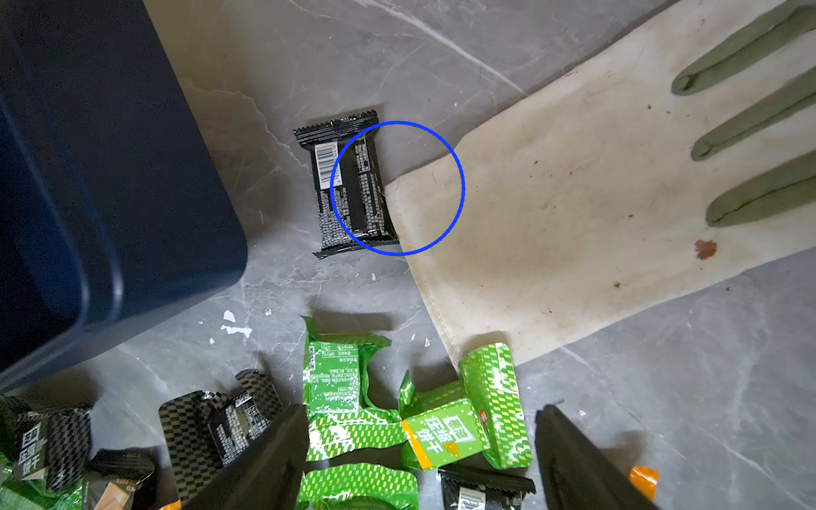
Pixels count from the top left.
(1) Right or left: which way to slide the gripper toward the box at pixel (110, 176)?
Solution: left
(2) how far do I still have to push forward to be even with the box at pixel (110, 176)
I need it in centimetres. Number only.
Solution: 4.6
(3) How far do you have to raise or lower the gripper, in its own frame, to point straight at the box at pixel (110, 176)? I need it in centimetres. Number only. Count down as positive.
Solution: -6.5
